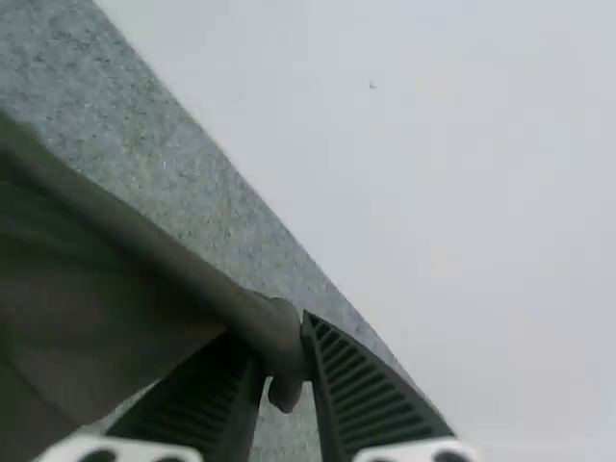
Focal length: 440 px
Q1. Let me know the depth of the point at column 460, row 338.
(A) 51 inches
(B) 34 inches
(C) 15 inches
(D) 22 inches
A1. C

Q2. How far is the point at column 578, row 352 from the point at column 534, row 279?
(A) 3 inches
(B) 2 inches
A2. A

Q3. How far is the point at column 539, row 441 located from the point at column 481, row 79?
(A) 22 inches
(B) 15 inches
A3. B

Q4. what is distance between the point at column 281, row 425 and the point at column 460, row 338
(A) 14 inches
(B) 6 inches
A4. B

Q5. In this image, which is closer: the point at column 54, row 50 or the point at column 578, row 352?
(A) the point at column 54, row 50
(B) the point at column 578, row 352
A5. A

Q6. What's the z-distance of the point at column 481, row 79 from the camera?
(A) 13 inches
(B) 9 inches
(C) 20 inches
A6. B

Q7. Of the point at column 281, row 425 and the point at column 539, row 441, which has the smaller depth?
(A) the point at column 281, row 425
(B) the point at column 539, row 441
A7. A

